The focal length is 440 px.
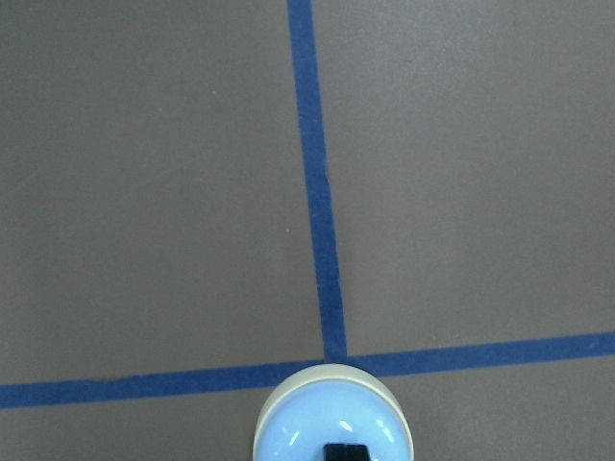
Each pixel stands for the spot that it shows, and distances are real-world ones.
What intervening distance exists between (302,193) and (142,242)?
2.73 inches

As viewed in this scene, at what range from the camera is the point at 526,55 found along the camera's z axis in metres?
0.185

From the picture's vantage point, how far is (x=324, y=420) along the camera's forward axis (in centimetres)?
15.3

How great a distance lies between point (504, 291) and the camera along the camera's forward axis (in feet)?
0.611

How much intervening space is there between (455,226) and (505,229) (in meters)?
0.021

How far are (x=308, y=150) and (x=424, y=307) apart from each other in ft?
0.268

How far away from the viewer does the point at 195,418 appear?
7.33 inches

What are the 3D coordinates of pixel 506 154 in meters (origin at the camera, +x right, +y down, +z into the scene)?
(0.083, -0.031, 0.185)

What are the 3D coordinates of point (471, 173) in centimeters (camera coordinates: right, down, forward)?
(6.8, -2.3, 18.5)

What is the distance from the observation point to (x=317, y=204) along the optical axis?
18.5 cm

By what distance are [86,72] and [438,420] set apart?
206 millimetres

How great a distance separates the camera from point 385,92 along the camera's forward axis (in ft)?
0.605

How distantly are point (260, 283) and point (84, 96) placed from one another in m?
0.107

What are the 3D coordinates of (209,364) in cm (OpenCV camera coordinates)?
(-4.1, 5.7, 18.6)

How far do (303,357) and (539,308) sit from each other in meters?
0.102

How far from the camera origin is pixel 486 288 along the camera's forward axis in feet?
0.611

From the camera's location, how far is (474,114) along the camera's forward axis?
185 millimetres

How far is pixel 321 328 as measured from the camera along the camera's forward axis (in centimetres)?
18.6
